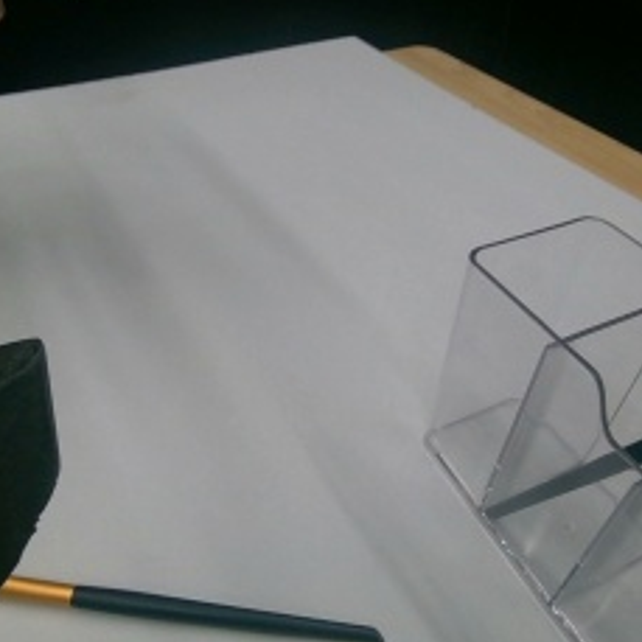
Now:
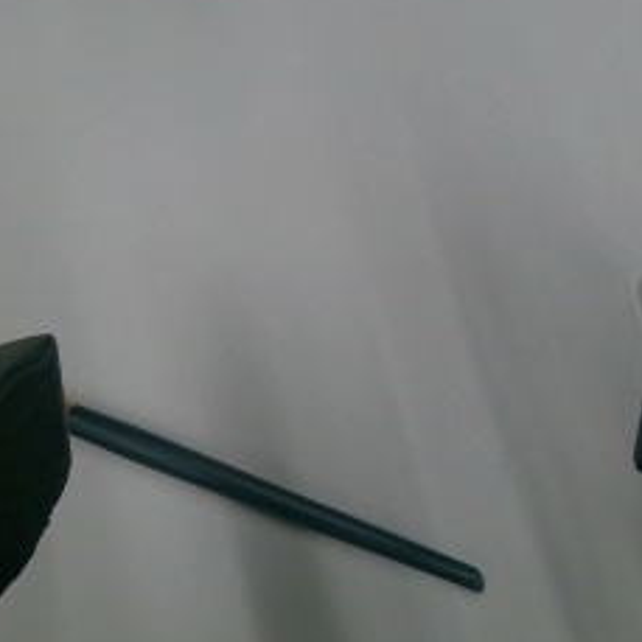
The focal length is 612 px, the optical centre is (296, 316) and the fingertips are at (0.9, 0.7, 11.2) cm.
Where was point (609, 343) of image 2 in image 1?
[419, 477]
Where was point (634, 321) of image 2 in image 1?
[428, 462]
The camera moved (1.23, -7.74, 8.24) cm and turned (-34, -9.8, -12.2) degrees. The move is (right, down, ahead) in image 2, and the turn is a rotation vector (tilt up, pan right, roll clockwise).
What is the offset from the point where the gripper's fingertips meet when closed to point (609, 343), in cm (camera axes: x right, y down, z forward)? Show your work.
Same point in image 1: (419, 477)
Lens distortion: small
With the camera's turn undone = (419, 477) rotated by (34, 9.8, 12.2) degrees = (538, 140)
Shift in y = 140 - 343 = -203 px
Pixels from centre = 140 - 316 = -176 px
Depth = (focal length * move down - pixels from centre * move ahead) / shift = (612 * (-7.74) - (-176) * 8.24) / (-203) = (-4736.88 - (-1450.24)) / (-203) = -3286.64 / (-203) = 16.2 cm
Right of the camera = (x - centre x) * depth / focal length = (609 - 296) * 16.2 / 612 = 8.3 cm
Down from the camera = (y - centre y) * depth / focal length = (343 - 316) * 16.2 / 612 = 0.7 cm
From the fingertips = (right, down, depth) - fingertips = (8.3, 0.7, 16.2) - (0.9, 0.7, 11.2) = (7.4, 0.0, 5.0) cm
Between the fingers? no
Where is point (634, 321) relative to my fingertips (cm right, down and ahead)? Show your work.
Same point in image 1: (428, 462)
Lens distortion: small
With the camera's turn undone = (428, 462) rotated by (34, 9.8, 12.2) degrees = (554, 126)
Shift in y = 126 - 321 = -195 px
Pixels from centre = 126 - 316 = -190 px
Depth = (focal length * move down - pixels from centre * move ahead) / shift = (612 * (-7.74) - (-190) * 8.24) / (-195) = (-4736.88 - (-1565.6)) / (-195) = -3171.28 / (-195) = 16.3 cm
Right of the camera = (x - centre x) * depth / focal length = (634 - 296) * 16.3 / 612 = 9.0 cm
Down from the camera = (y - centre y) * depth / focal length = (321 - 316) * 16.3 / 612 = 0.1 cm
From the fingertips = (right, down, depth) - fingertips = (9.0, 0.1, 16.3) - (0.9, 0.7, 11.2) = (8.1, -0.6, 5.1) cm
Between the fingers? no
